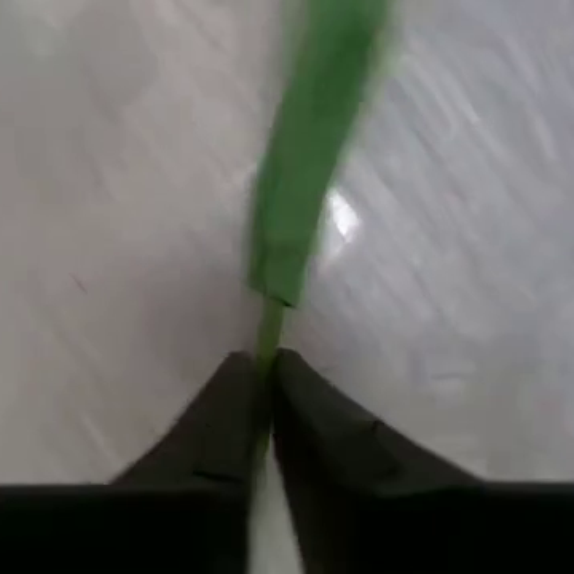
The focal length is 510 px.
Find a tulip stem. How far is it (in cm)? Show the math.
Pixel: (310, 152)
Endpoints: (258, 170), (327, 189)
Size in the image = √((327 − 258)² + (189 − 170)²) = 72 px
Real size ≈ 1.5 cm
Depth = focal length × real size ÷ size in the image = 510 × 1.5 ÷ 72 = 10.6 cm
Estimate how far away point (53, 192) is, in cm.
10.7
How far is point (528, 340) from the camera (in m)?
0.106
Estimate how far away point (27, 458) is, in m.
0.110
